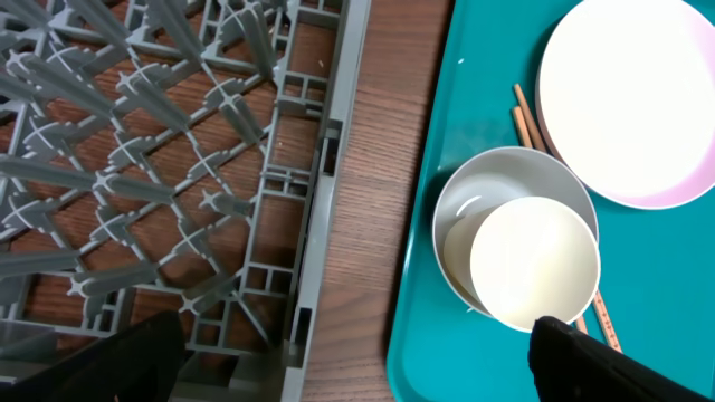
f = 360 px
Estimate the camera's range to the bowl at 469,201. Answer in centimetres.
Approximately 28.7 centimetres
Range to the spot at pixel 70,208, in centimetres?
Approximately 25.6 centimetres
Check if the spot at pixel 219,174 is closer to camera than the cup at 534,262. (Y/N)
N
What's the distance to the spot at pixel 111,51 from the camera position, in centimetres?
Approximately 25.4 centimetres
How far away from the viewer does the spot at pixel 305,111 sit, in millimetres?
Approximately 268 millimetres
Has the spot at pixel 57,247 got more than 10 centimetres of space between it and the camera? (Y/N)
Y
